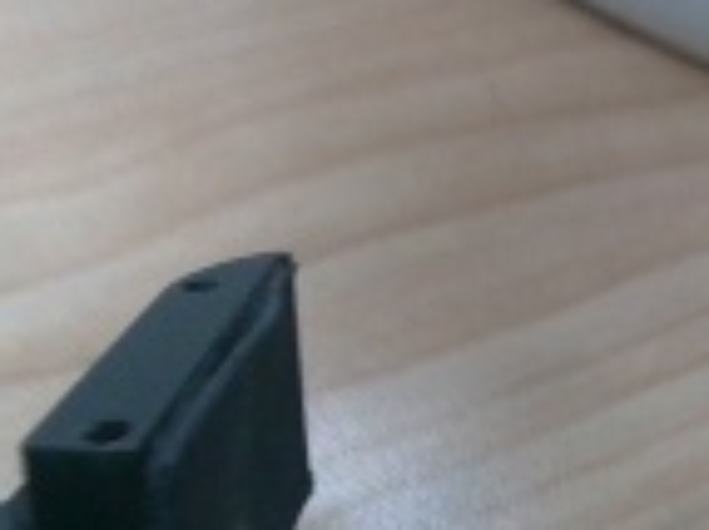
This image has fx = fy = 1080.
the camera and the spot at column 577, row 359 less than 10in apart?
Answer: yes
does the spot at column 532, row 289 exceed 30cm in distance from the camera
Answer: no
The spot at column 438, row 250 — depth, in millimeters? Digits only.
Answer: 147
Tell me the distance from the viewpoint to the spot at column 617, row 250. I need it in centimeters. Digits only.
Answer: 14.6
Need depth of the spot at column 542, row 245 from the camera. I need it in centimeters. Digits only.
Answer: 14.7
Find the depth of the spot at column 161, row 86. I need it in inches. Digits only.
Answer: 6.5
